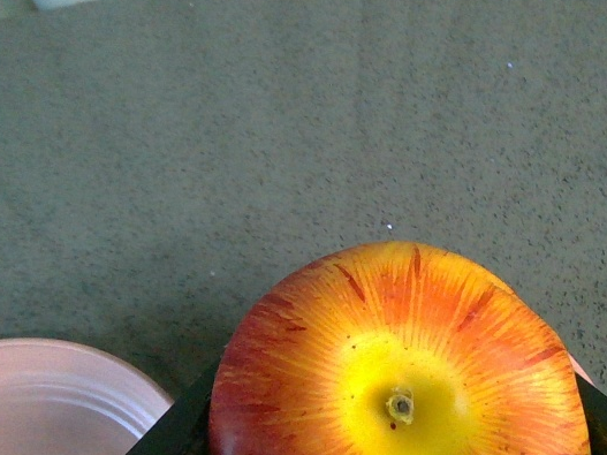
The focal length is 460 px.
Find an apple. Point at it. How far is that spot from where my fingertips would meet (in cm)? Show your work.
Where the fingertips would meet: pixel (375, 362), depth ≈ 10.2 cm
Apple: pixel (395, 396), depth ≈ 6.9 cm
Forward = object depth - fingertip depth = 6.9 - 10.2 = -3.3 cm
Right of the fingertips ≈ 0.0 cm
Down from the fingertips ≈ -0.2 cm
Distance = √(forward² + right² + down²) = √((-3.3)² + 0.0² + (-0.2)²) = 3.3 cm
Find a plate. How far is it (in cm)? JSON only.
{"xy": [57, 409], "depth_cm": 20.0}
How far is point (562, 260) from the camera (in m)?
0.258
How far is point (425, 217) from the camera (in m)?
0.275
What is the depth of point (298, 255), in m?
0.260
